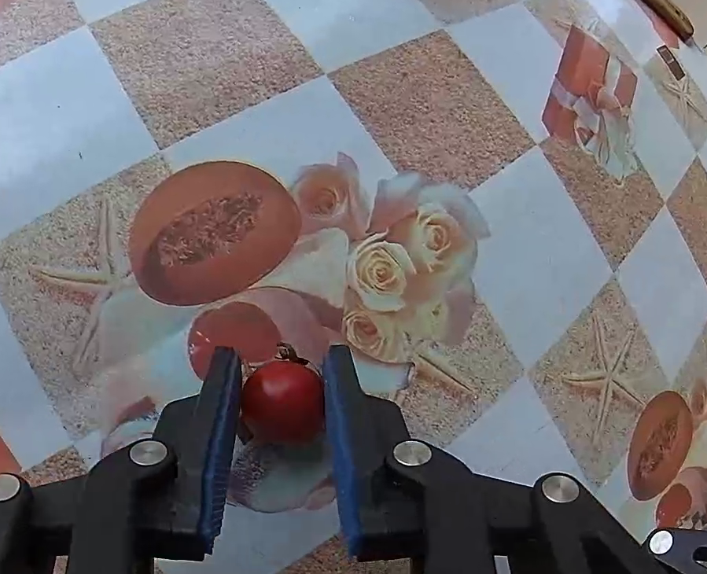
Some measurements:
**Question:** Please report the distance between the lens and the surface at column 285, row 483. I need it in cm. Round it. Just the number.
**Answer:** 13

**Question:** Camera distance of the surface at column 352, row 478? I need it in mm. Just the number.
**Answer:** 81

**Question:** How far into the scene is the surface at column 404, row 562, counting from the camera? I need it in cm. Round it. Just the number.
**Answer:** 14

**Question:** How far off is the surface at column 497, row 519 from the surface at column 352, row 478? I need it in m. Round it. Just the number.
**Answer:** 0.03

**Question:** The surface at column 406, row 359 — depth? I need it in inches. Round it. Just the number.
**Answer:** 6

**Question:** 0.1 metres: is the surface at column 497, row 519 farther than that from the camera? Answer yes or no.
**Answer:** No

